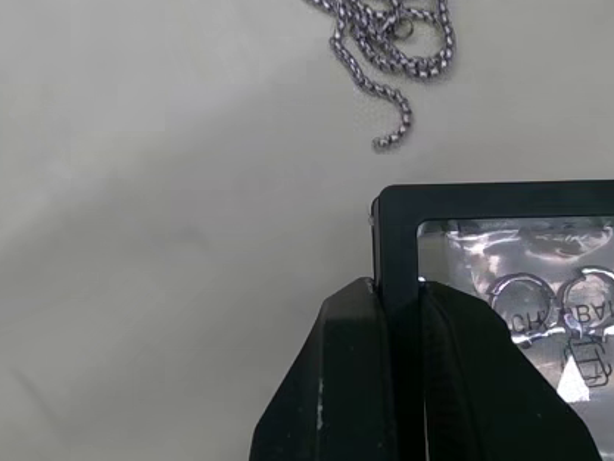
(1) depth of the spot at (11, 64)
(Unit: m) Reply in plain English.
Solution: The depth of the spot at (11, 64) is 0.133 meters.
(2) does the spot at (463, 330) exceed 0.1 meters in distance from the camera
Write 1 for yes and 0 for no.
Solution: 0
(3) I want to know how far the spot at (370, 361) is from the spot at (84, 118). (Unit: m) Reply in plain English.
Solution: A string stretched from the spot at (370, 361) to the spot at (84, 118) would measure 0.092 meters.
